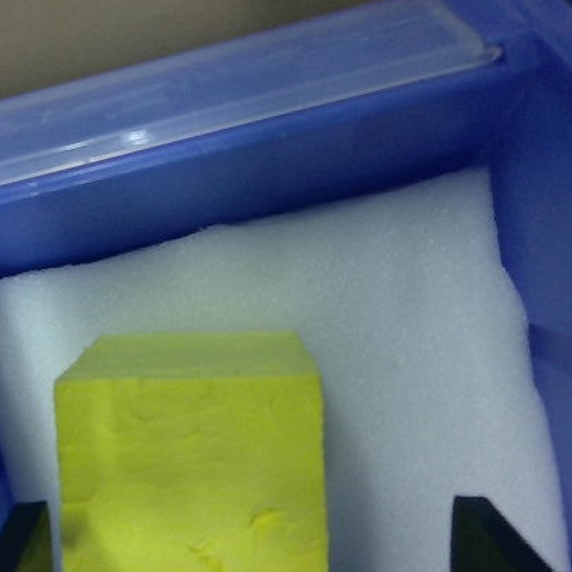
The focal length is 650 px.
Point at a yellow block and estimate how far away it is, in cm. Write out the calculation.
Position in the image: (191, 493)
Opposite edges: (60, 475), (324, 475)
Size in the image = 324 − 60 = 264 px
Real size ≈ 6.1 cm
Depth = focal length × real size ÷ size in the image = 650 × 6.1 ÷ 264 = 15.0 cm
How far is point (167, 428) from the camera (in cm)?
14.9
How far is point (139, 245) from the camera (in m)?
0.212
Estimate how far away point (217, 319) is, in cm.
20.8
